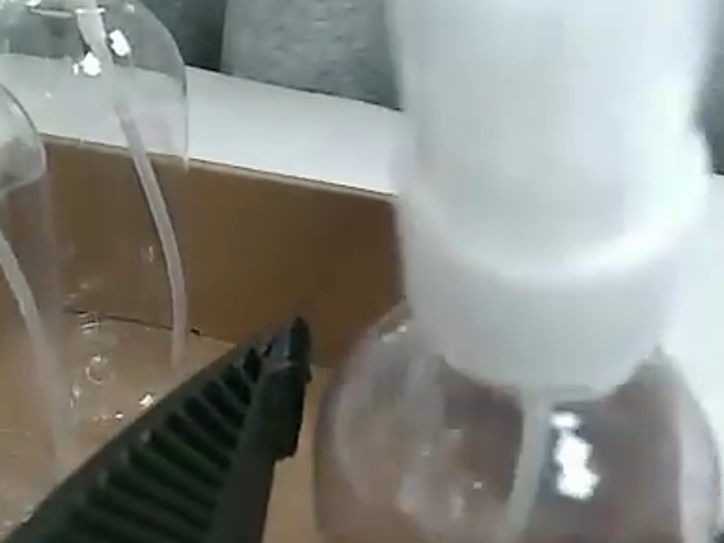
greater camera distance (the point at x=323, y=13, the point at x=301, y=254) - the point at x=323, y=13
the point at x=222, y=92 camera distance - 39 centimeters
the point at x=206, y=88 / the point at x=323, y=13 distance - 7 centimeters
